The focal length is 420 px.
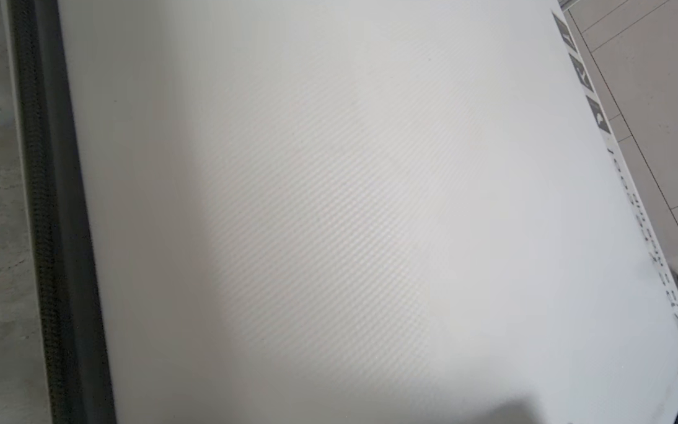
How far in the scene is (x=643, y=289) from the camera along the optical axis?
0.629 feet

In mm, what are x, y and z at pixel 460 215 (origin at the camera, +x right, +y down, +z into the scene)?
(31, 1, 103)

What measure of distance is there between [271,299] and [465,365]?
0.044 metres

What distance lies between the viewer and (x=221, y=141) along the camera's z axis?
3.19 inches

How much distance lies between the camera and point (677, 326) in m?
0.213

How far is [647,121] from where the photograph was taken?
2.168ft

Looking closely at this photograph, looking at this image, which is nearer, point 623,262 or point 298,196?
point 298,196

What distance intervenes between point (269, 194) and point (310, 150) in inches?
0.47

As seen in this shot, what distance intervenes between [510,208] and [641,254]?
13.9 centimetres

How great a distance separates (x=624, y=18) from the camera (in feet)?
2.228

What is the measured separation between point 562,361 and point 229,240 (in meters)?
0.096

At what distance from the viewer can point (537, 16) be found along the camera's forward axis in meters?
0.218

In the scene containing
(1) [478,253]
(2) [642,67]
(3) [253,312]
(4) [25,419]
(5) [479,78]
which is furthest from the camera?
(2) [642,67]

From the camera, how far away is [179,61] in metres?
0.085

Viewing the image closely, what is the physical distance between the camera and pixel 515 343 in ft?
0.333

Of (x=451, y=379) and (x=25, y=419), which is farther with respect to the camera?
(x=25, y=419)

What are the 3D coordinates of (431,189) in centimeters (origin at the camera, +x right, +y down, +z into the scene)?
(2.2, -0.5, 9.9)

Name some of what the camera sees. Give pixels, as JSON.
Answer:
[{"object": "matt black zipper band", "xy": [49, 209]}]
